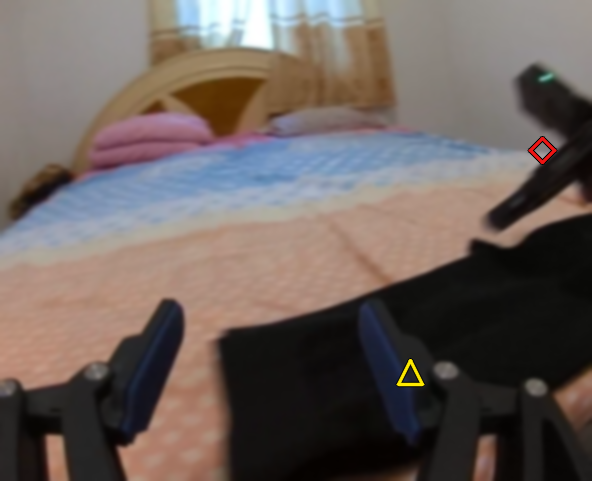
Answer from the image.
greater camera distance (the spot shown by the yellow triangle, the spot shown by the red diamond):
The spot shown by the red diamond
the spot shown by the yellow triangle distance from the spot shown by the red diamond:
1912 mm
